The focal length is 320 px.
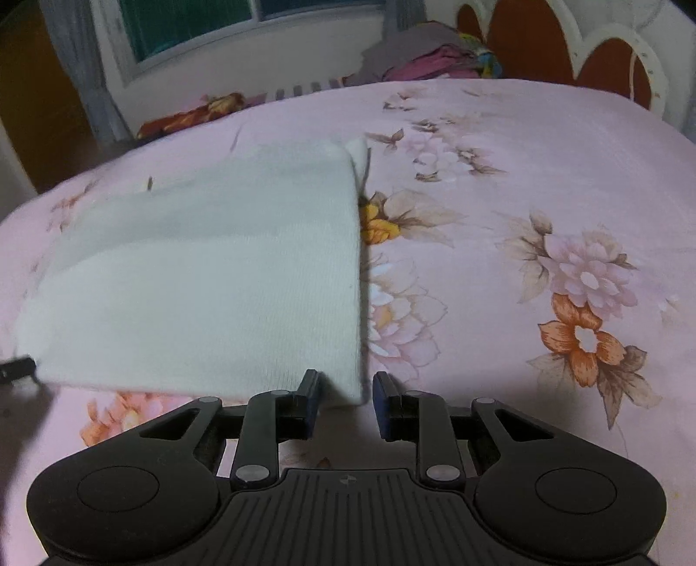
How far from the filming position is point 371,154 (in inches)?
12.34

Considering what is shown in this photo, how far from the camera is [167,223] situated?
272 millimetres

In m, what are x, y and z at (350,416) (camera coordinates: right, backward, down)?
(0.000, -0.146, 0.054)

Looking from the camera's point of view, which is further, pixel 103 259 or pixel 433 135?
pixel 433 135

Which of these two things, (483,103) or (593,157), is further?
(483,103)

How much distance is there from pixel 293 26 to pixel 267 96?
46.4cm

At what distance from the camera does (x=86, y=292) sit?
22.9 cm

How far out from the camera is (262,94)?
1.524 meters

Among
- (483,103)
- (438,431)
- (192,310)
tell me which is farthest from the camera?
(483,103)

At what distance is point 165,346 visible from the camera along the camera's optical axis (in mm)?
180

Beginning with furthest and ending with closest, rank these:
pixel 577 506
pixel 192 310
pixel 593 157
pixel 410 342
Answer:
1. pixel 593 157
2. pixel 192 310
3. pixel 410 342
4. pixel 577 506

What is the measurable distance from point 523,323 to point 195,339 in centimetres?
19.3

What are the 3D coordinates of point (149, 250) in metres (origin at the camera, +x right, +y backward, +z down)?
(-0.180, -0.248, -0.045)

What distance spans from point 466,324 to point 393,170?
0.186 meters

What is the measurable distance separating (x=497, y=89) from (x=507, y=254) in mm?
448

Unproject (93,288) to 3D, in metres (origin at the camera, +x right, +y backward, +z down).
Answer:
(-0.237, -0.230, -0.011)

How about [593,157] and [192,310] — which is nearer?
[192,310]

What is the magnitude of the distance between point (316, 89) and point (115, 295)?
1.601m

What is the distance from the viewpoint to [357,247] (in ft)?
0.702

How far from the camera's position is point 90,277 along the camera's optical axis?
0.242 meters

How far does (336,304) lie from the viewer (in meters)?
0.185

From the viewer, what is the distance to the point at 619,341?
0.143 m

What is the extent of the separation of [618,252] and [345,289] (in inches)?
8.37
